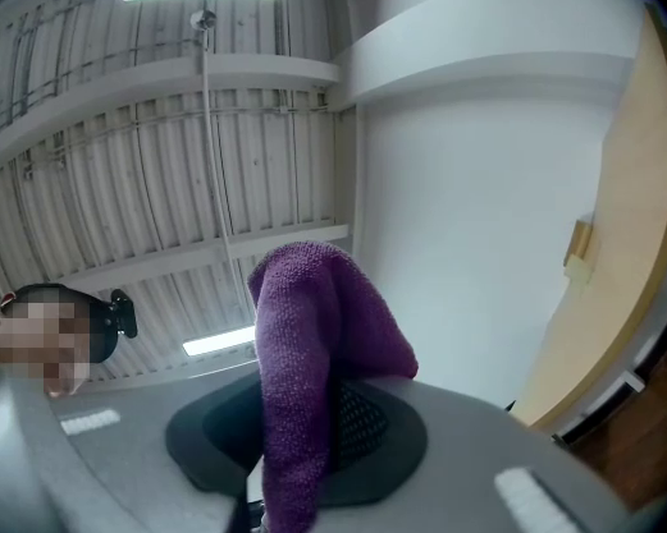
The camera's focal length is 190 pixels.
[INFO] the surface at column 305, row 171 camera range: 1839 millimetres
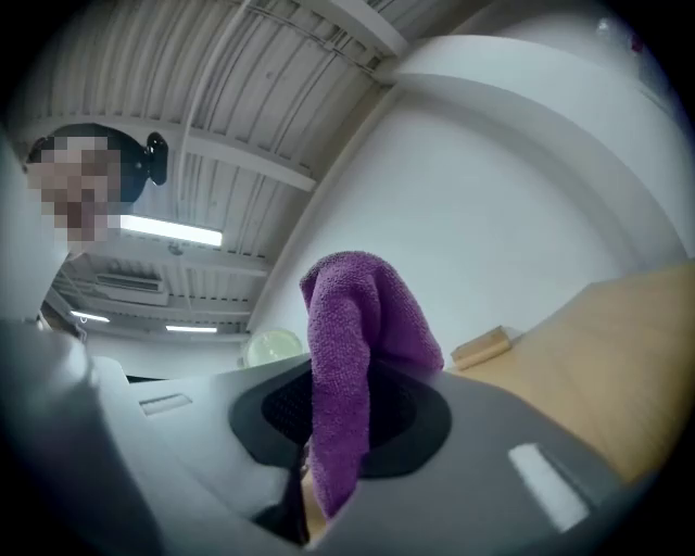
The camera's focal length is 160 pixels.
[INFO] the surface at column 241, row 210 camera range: 1771 millimetres
